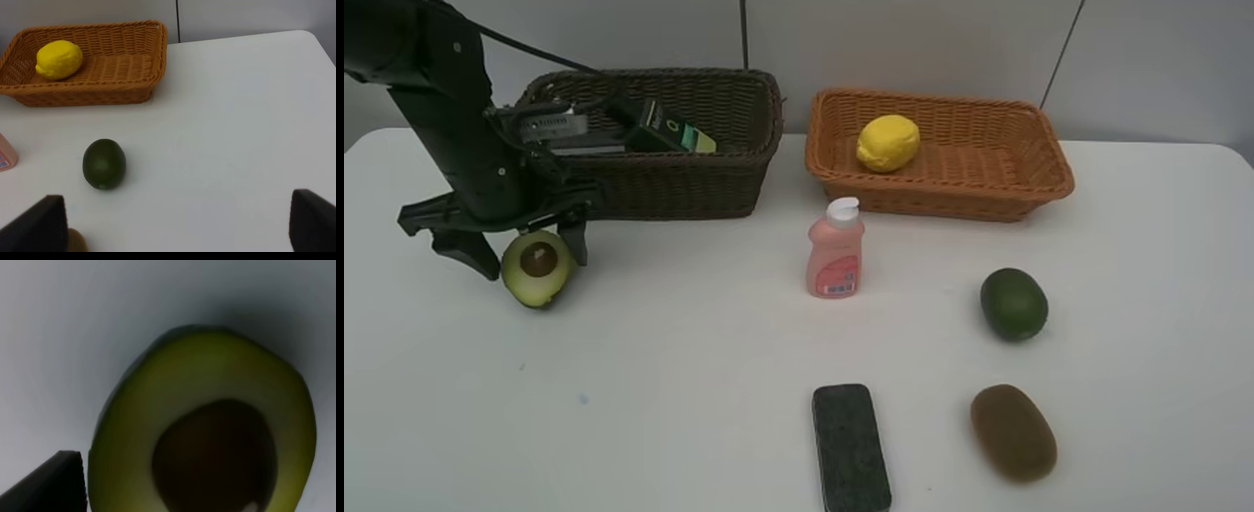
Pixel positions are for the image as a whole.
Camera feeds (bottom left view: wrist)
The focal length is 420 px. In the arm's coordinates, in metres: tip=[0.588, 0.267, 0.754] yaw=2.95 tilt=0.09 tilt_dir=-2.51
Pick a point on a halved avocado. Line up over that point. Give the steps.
Halved avocado: pixel (204, 433)
Where the gripper would land: (219, 461)
Offset right in the image ~ -0.006 m
Offset up in the image ~ 0.018 m
Image right, in the arm's axes = (cos(yaw), sin(yaw)) = (cos(2.95), sin(2.95)) = (-0.982, 0.190)
Image up, in the arm's axes = (-sin(yaw), cos(yaw)) = (-0.190, -0.982)
Move = offset right * image right + offset up * image up = -0.006 * (-0.982, 0.190) + 0.018 * (-0.190, -0.982) = (0.002, -0.019) m
Goal = tip + move = (0.588, 0.267) + (0.002, -0.019) = (0.590, 0.248) m
Distance to move = sqrt(0.002**2 + (-0.019)**2) = 0.019 m
Lined up before the move (within 0.02 m)? 0.019 < 0.02, so yes
